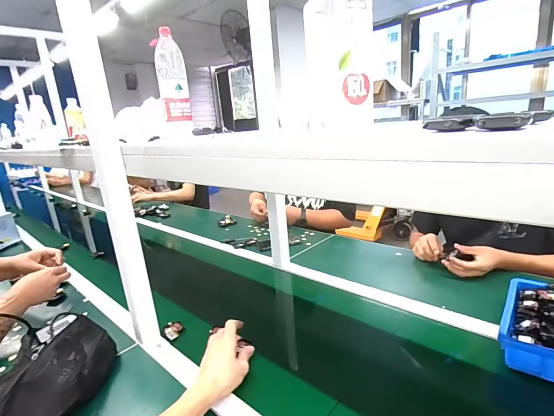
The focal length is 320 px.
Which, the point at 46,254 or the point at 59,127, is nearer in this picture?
the point at 46,254

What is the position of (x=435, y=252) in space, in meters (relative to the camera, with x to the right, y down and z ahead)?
(0.439, 0.123, 0.887)

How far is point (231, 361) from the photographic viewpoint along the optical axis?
0.539m

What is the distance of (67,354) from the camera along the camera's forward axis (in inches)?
23.40

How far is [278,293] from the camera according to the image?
3.326 ft

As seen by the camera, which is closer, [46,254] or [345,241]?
[46,254]

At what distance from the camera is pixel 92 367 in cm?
57.9

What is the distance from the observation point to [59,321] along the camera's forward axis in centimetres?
64.5

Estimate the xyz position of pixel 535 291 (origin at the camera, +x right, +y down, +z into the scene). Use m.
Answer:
(0.519, 0.168, 0.641)

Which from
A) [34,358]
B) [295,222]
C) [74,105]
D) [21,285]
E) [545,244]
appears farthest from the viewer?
[74,105]

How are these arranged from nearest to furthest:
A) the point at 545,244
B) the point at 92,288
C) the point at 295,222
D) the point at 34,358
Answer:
the point at 34,358 < the point at 545,244 < the point at 92,288 < the point at 295,222

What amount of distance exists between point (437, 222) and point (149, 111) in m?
1.048

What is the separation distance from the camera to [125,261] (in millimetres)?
640

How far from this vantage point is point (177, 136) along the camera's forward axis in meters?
0.930

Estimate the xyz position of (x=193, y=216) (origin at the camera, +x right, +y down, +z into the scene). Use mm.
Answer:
(-520, 52, 1995)

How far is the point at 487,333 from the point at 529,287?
5.61 inches

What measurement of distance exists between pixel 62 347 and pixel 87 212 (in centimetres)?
170.2

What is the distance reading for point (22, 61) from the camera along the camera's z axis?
7.119 feet

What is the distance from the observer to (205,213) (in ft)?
7.117

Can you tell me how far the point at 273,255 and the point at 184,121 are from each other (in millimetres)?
517

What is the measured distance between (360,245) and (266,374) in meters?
0.682

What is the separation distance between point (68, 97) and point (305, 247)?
2.102 metres

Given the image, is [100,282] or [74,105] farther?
[74,105]
